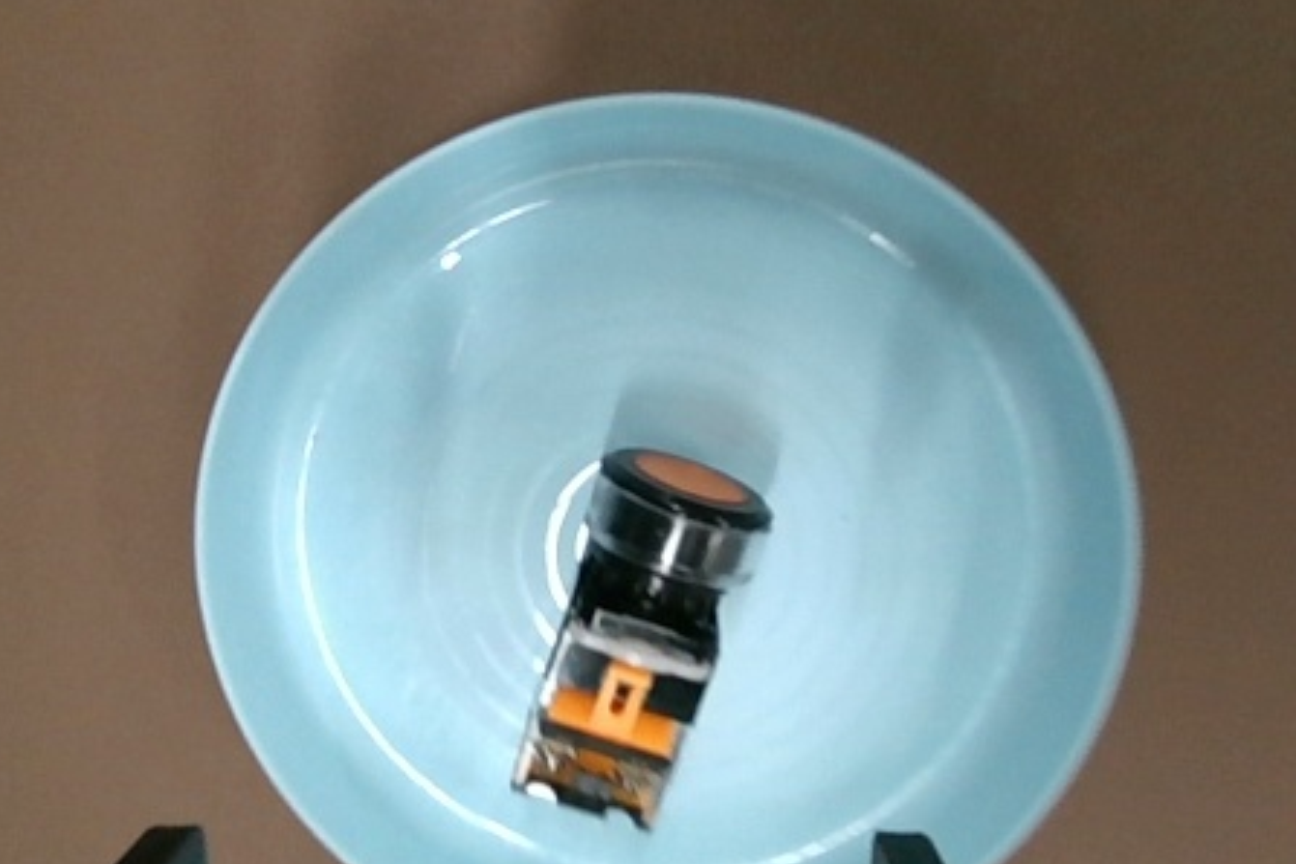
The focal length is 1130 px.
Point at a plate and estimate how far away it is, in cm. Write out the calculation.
Position in the image: (346, 343)
Endpoints: (195, 542), (1137, 542)
Span in pixels = 1137 − 195 = 942 px
Physical span ≈ 18.4 cm
Distance from the camera = focal length × physical span / span in pixels = 1130 × 18.4 / 942 = 22.1 cm
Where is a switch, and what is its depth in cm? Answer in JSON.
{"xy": [648, 636], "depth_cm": 20.7}
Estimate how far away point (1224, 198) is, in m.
0.214
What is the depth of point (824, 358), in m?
0.222
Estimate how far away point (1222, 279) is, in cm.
21.8
